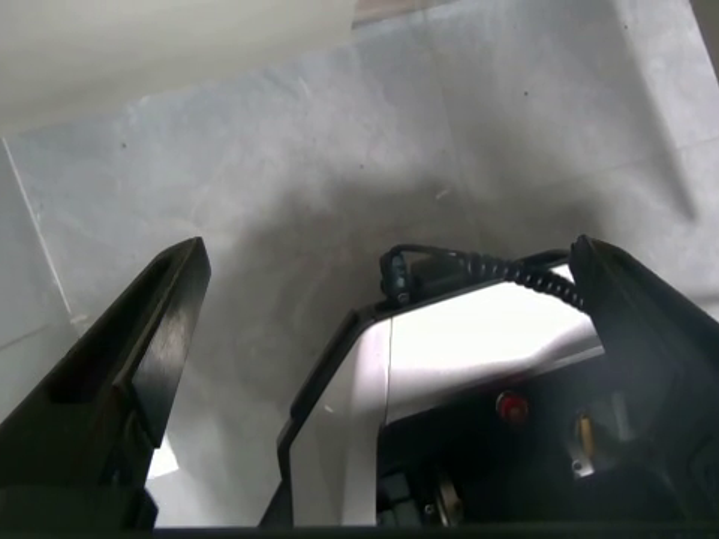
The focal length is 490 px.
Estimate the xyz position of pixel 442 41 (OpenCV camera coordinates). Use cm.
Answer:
(10.2, -28.2, 60.8)

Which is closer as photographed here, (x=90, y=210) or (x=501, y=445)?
(x=501, y=445)

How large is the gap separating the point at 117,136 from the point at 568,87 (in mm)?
562

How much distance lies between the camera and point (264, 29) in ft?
1.342

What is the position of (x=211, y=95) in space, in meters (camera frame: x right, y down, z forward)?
(-0.176, -0.208, 0.585)

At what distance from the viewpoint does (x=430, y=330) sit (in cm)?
41.2

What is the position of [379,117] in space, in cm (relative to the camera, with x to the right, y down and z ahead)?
(2.4, -18.9, 61.3)

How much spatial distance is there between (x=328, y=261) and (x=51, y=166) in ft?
1.131

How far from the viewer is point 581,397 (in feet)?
1.431

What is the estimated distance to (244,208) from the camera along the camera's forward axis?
611 mm

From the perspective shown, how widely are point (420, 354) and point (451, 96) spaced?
1.177 ft

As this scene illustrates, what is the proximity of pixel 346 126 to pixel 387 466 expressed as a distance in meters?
0.396

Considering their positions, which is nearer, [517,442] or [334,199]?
[517,442]

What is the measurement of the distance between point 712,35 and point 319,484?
23.99 inches

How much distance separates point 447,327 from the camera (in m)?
0.413

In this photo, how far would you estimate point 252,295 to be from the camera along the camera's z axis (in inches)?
24.75

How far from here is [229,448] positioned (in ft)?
2.143

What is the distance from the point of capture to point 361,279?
64.2 centimetres

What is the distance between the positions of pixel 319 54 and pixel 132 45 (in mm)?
286

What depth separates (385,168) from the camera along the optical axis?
62.4 cm

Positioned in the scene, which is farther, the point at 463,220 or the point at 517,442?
the point at 463,220
